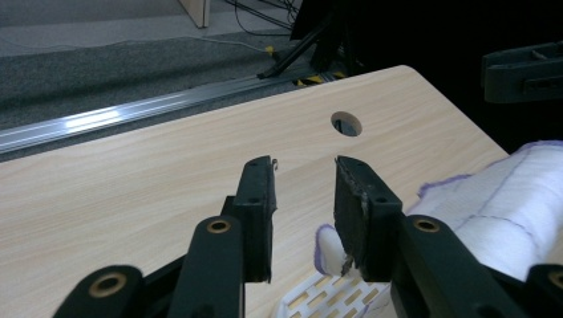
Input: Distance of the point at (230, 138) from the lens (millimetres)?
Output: 353 mm
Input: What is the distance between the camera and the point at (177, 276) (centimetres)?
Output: 7 cm
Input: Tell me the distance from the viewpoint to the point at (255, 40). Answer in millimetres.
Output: 1583 mm
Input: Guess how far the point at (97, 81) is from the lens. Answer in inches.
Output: 45 in
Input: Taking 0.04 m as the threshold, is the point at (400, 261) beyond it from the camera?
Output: yes
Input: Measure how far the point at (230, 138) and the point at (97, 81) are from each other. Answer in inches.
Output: 42 in
